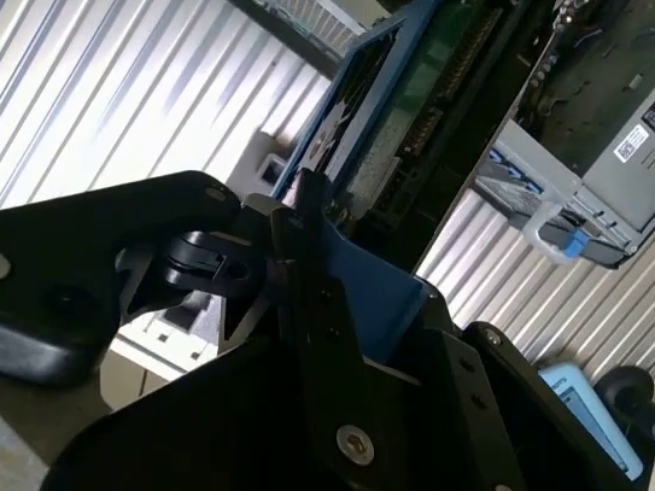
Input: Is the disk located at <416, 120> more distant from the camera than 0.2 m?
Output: no
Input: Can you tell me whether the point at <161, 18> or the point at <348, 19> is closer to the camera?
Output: point at <348, 19>
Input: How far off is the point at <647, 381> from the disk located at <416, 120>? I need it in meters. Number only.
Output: 0.607
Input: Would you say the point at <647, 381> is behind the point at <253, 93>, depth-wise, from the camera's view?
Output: yes
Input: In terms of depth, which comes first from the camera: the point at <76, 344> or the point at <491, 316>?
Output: point at <76, 344>
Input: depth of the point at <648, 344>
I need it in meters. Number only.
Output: 0.577
